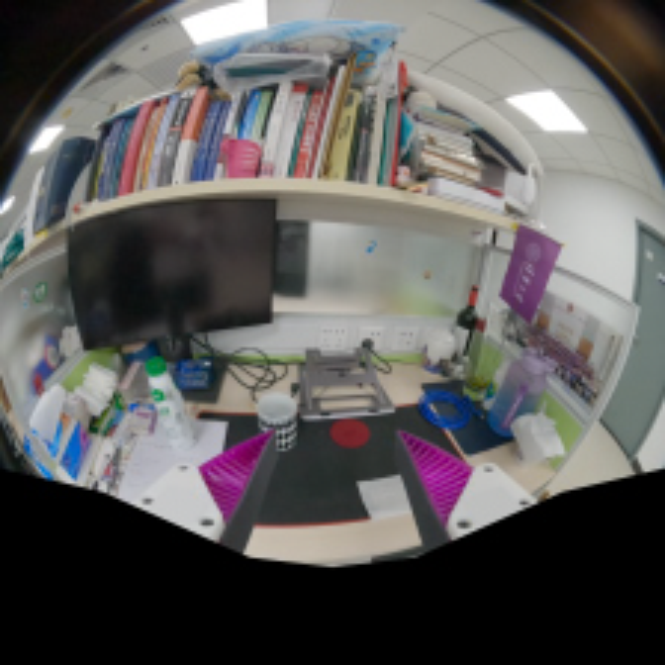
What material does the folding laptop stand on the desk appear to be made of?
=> Grey metal
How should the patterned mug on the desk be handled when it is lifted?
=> Grip gently and keep it upright
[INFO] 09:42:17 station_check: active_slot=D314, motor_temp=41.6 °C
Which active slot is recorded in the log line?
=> D314
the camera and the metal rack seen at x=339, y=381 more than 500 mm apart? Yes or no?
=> Yes
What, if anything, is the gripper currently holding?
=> The gripper is not holding anything.
